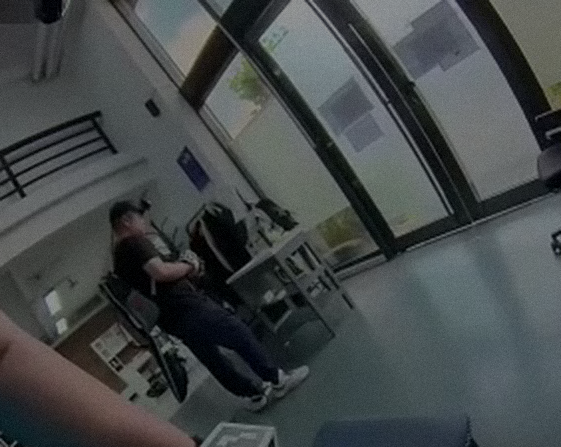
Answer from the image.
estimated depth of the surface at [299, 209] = 3.1 metres.
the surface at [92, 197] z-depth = 3.2 metres.
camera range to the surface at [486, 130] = 1.9 metres.
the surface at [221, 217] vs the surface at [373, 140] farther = The surface at [221, 217].
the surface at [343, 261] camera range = 3.1 metres.
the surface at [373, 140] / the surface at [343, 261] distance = 1.3 metres.
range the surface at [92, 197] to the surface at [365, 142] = 2.8 metres.
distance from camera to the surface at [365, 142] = 2.4 metres.
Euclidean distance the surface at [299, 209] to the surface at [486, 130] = 1.8 metres.
